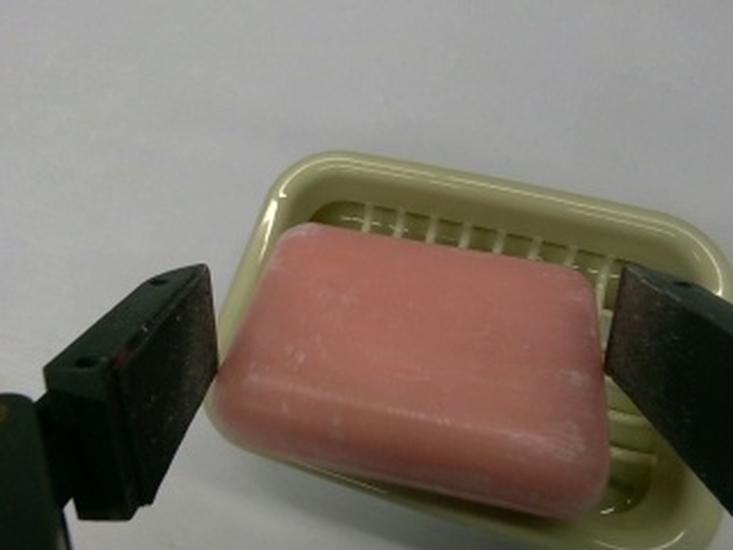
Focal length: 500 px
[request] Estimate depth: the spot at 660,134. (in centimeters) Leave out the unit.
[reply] 16.8
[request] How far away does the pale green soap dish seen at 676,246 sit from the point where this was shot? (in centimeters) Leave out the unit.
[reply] 12.3
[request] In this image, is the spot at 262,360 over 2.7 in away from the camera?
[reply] yes
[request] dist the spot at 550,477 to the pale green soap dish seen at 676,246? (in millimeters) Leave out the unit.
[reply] 69
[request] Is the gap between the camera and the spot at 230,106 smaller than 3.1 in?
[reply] no
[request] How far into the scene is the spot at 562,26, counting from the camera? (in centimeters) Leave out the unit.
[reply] 18.8
